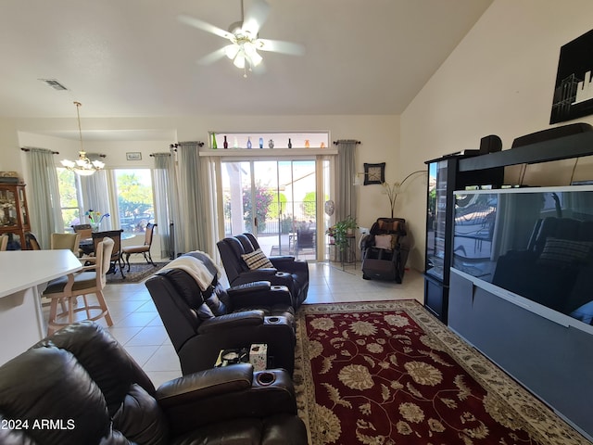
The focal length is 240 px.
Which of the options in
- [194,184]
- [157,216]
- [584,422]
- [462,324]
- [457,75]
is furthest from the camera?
[157,216]

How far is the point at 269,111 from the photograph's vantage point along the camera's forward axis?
468 centimetres

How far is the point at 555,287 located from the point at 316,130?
425 centimetres

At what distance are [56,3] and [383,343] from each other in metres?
4.96

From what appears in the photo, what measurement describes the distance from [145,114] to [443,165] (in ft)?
16.9

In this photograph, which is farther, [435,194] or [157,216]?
[157,216]

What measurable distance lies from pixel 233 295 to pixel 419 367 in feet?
5.79

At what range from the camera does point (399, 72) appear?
384 cm

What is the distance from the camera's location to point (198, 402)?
3.59 ft

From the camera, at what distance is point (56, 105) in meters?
4.27

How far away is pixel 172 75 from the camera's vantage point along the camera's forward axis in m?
3.71

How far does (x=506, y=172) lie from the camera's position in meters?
2.67

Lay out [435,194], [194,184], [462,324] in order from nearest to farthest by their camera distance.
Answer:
[462,324] → [435,194] → [194,184]

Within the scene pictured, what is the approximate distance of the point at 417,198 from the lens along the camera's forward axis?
4.41 metres

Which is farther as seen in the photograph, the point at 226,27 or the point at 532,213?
the point at 226,27

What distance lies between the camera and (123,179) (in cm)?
603

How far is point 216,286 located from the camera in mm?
2314

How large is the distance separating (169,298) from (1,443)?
1.08 metres

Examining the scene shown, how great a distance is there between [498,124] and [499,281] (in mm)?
1913

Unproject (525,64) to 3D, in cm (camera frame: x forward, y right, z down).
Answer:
(243, 231, -159)

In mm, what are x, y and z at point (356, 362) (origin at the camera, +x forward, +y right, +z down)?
(2098, 521, 1224)

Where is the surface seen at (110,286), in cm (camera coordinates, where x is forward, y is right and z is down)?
(408, -315, 108)

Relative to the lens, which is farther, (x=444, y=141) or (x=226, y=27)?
(x=444, y=141)
